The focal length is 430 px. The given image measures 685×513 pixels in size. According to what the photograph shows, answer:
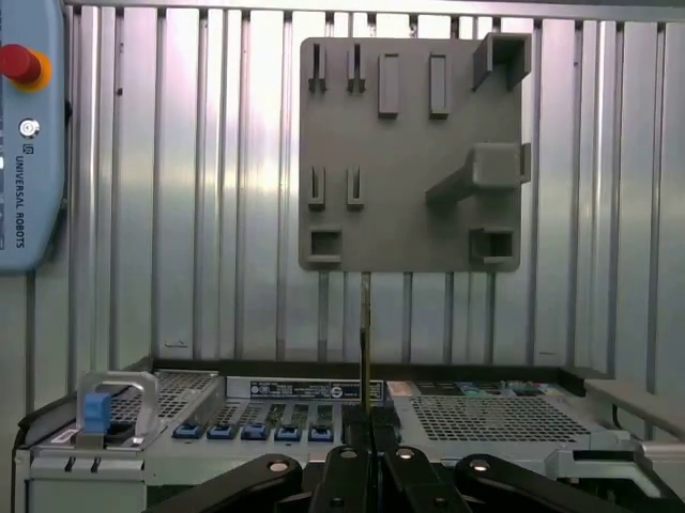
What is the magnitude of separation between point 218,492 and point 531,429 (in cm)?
24.7

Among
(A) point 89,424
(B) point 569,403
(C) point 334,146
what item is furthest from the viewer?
(C) point 334,146

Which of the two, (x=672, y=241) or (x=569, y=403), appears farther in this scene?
(x=672, y=241)

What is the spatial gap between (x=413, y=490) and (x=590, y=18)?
47.7 centimetres

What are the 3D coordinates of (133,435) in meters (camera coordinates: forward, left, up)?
(0.253, 0.125, -0.104)

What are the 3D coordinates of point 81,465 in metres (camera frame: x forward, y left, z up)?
(0.231, 0.143, -0.112)

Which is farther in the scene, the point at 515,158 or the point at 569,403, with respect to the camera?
the point at 569,403

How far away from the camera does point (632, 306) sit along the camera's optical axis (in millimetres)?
404

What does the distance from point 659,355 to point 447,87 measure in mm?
327

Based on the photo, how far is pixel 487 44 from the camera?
35.5cm

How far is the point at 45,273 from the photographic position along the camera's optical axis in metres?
0.398

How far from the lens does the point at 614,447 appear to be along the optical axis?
250mm

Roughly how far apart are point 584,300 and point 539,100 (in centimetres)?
19.7

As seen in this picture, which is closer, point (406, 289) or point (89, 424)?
point (89, 424)

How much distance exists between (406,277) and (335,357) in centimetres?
10.1

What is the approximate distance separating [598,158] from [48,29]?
51.5 centimetres

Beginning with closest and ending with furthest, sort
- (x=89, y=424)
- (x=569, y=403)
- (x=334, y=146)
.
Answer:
(x=89, y=424), (x=569, y=403), (x=334, y=146)

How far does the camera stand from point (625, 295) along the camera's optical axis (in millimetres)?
405

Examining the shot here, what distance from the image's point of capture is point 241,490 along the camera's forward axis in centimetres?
9.5

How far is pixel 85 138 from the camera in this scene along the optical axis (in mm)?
397

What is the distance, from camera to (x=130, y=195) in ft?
1.309

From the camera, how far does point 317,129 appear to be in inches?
15.48

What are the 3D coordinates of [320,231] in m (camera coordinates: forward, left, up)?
(0.358, 0.017, 0.026)
